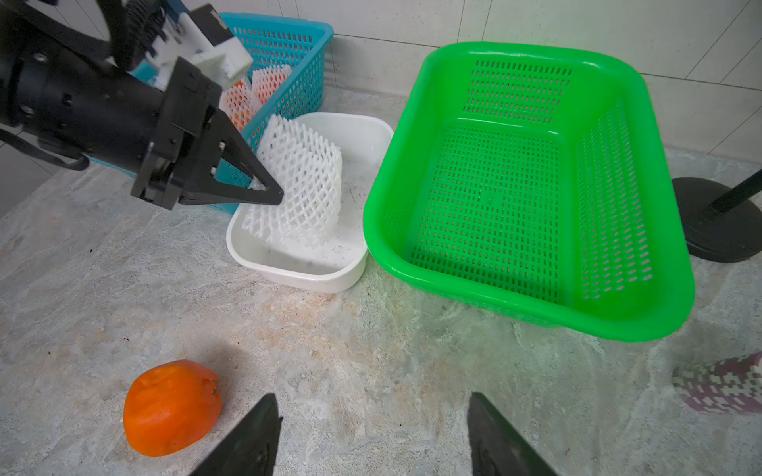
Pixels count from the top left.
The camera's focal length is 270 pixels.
> If the camera rolled a half turn around its lens axis, which side of the image would the round orange fruit at x=173, y=404 be on, right or left?
right
> In the camera view, which side of the round orange fruit at x=173, y=404, right or left, faces toward the gripper?
right
> Reading the photo right to left like a line of Arabic text, do you come to the green basket at x=522, y=217 after or before the photo's centre?
before
